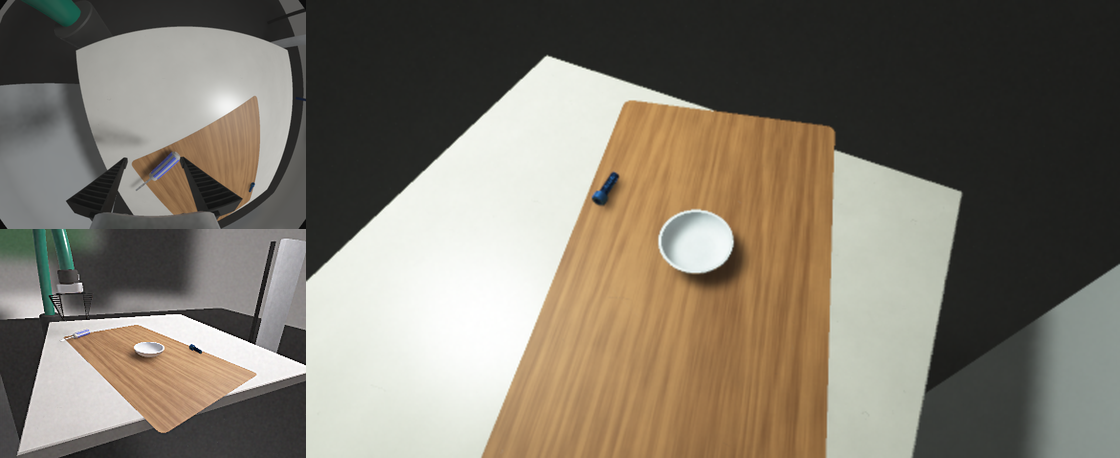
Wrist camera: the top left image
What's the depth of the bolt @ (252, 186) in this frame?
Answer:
around 247 millimeters
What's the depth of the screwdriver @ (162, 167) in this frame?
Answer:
around 188 millimeters
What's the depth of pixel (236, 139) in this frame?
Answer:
around 208 millimeters
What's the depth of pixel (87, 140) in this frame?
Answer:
around 500 millimeters
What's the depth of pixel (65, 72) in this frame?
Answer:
around 928 millimeters
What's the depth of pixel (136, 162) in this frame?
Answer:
around 203 millimeters
